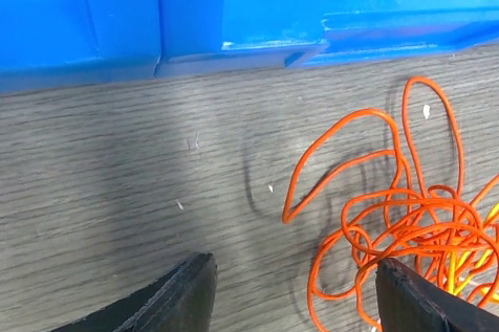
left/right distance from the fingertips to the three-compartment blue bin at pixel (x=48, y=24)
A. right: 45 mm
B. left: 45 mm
B. left: 45 mm
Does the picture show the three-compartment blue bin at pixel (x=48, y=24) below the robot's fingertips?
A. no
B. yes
A. no
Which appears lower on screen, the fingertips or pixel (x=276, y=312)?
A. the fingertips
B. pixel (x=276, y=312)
B. pixel (x=276, y=312)
